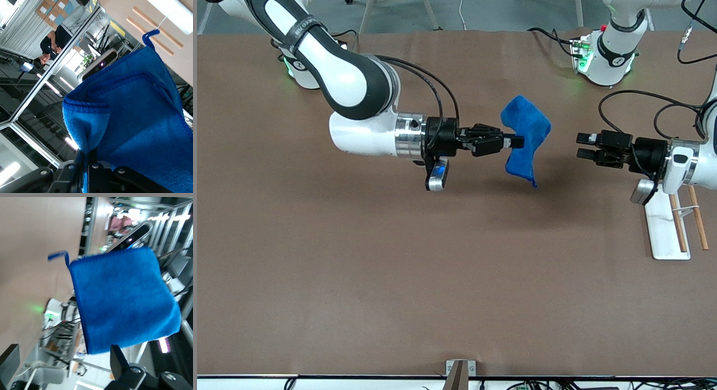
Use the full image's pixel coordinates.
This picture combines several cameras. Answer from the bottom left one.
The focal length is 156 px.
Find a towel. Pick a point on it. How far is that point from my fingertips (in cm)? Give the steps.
Where the fingertips would meet: at (65, 354), depth ~ 16.4 cm
Towel: at (124, 302), depth ~ 21.4 cm
Forward = object depth - fingertip depth = 21.4 - 16.4 = 5.0 cm
Right of the fingertips ~ 7.8 cm
Down from the fingertips ~ -5.2 cm
Total distance = sqrt(forward**2 + right**2 + down**2) = sqrt(5.0**2 + 7.8**2 + (-5.2)**2) = 10.6 cm
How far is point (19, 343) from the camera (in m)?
0.808
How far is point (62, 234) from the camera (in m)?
1.046
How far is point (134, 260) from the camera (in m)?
0.243
